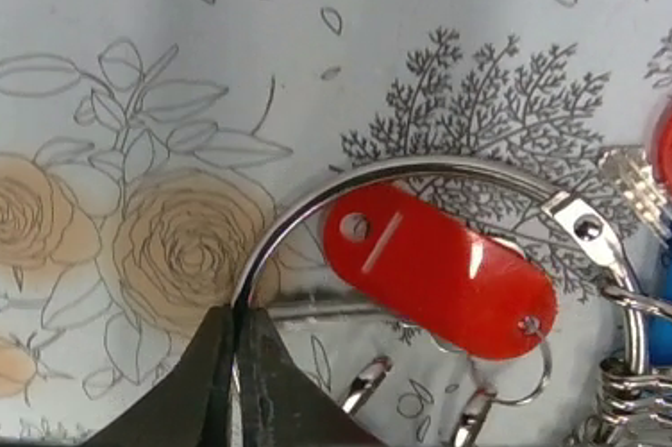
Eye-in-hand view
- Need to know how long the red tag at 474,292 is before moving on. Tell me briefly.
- The maximum extent of the red tag at 474,292 is roughly 4.9 cm.
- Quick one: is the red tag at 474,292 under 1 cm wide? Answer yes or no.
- No
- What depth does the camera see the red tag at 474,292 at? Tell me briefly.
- The red tag at 474,292 appears at a camera distance of 13.8 cm.
